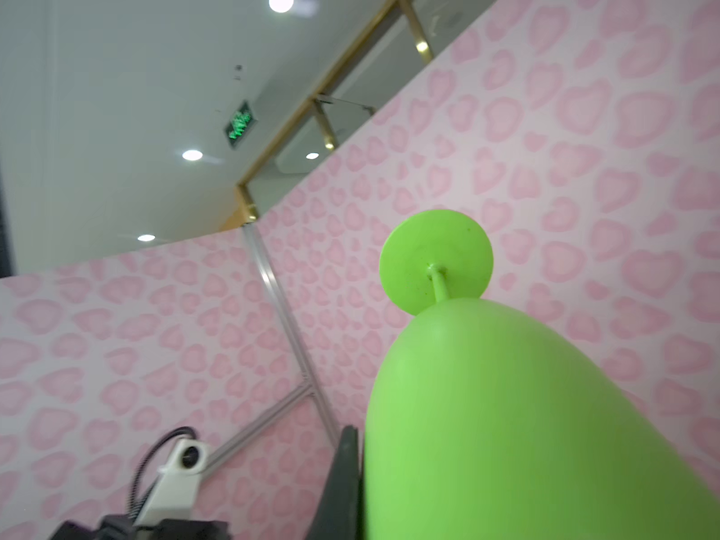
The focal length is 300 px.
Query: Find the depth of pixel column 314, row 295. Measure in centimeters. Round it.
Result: 96 centimeters
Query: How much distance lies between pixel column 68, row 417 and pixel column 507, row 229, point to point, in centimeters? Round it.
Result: 96 centimeters
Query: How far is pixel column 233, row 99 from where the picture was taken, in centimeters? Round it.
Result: 195 centimeters
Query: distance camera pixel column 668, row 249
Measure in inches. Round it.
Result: 18 inches
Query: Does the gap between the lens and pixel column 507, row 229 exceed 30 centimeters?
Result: Yes
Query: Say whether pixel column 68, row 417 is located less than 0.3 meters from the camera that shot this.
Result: No
